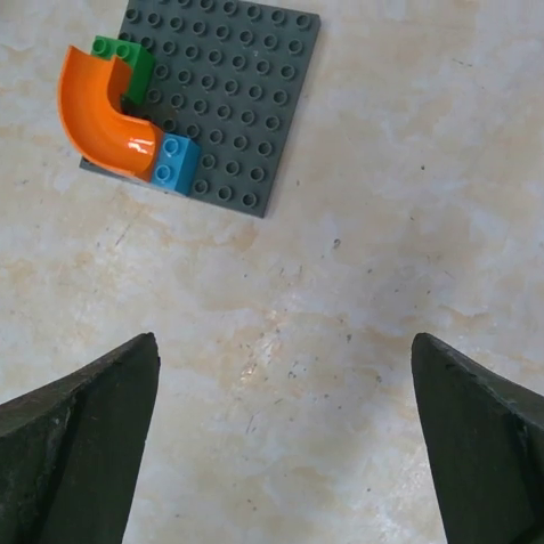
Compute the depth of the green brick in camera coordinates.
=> 29.2 cm
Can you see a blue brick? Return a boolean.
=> true
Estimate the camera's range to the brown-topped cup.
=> not found
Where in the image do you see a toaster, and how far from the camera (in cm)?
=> not in this picture
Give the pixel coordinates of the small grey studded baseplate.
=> (253, 92)
